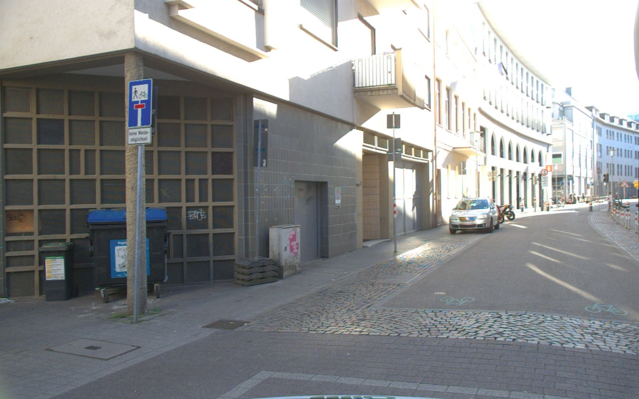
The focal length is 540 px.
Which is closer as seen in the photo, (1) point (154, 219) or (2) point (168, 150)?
(1) point (154, 219)

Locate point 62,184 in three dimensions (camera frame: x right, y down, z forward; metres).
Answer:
(-4.63, -0.19, 9.48)

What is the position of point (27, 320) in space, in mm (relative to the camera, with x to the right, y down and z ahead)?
(-4180, 1664, 7554)

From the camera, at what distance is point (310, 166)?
42.8 ft

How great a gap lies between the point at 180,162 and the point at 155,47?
9.07 ft

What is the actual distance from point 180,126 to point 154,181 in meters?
1.10

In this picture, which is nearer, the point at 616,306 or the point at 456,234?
the point at 616,306

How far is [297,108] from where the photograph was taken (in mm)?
12449

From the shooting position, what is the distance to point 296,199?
13010 mm

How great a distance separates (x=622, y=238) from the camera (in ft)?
59.5

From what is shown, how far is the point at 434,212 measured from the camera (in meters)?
26.0

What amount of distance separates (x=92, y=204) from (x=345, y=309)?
5.04m

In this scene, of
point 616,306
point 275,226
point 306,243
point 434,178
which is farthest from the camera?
point 434,178

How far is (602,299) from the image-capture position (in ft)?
25.7

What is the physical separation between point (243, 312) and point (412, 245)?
10.4 meters

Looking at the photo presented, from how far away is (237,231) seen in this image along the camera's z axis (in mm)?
10579

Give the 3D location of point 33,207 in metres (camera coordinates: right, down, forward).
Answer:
(-5.01, 0.18, 9.26)

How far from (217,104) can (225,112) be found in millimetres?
207

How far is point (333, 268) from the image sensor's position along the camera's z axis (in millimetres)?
12417

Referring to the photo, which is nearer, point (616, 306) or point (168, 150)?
point (616, 306)

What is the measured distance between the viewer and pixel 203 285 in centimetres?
1006

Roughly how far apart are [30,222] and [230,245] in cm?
353

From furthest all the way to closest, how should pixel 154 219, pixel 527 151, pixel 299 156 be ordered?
pixel 527 151
pixel 299 156
pixel 154 219
